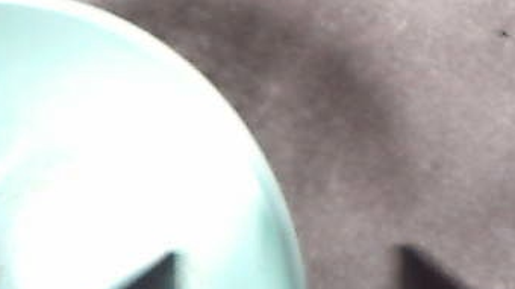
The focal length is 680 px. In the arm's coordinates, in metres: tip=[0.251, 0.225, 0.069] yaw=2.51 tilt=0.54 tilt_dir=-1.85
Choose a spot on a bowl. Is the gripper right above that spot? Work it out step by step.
Bowl: pixel (5, 149)
Going straight down, the gripper lands at: (293, 267)
Gap right in the image ≈ -0.079 m
Gap up in the image ≈ 0.024 m
Image right, in the arm's axes = (cos(yaw), sin(yaw)) = (cos(2.51), sin(2.51)) = (-0.807, 0.590)
Image up, in the arm's axes = (-sin(yaw), cos(yaw)) = (-0.590, -0.807)
Move = gap right × image right + gap up × image up = -0.079 × (-0.807, 0.590) + 0.024 × (-0.590, -0.807) = (0.050, -0.066) m
Goal = tip + move = (0.251, 0.225) + (0.050, -0.066) = (0.301, 0.159) m
Distance to move = √(0.050² + (-0.066)²) = 0.083 m
Lined up (within 0.02 m)? 0.083 ≥ 0.02, so no
